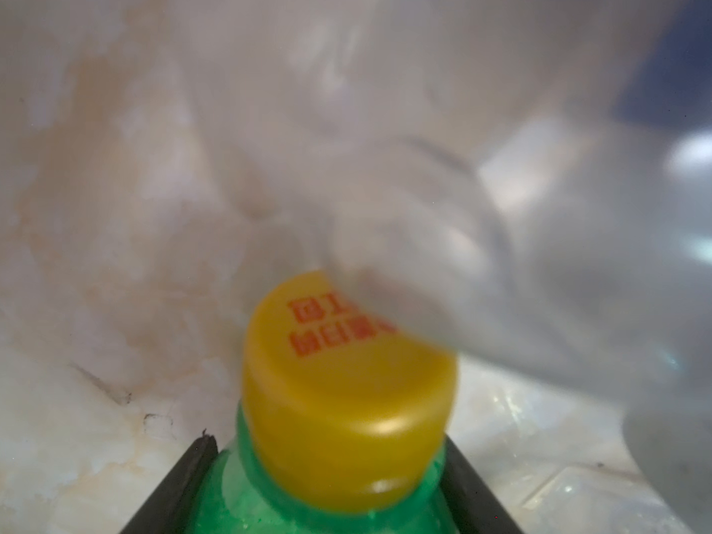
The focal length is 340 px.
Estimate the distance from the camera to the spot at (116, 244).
approximately 0.077 m

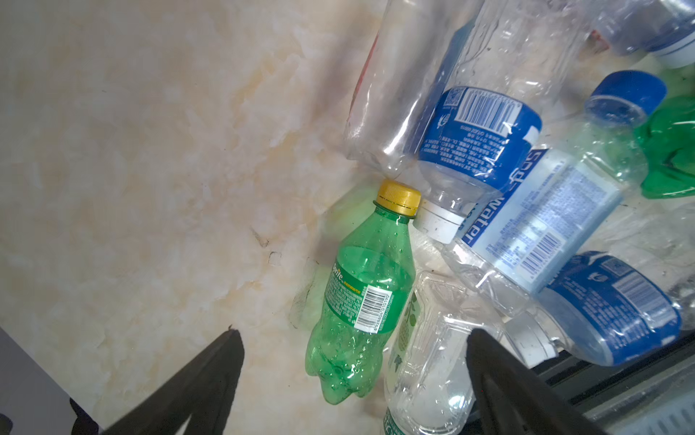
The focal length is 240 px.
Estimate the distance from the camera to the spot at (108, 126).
approximately 0.210 m

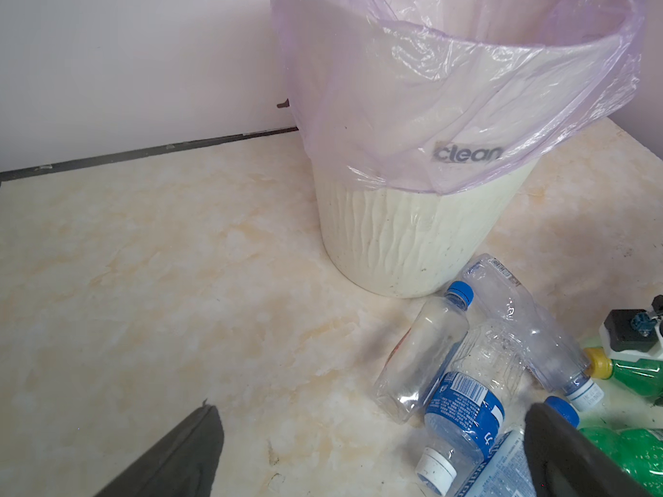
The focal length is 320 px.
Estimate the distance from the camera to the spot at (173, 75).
approximately 0.516 m

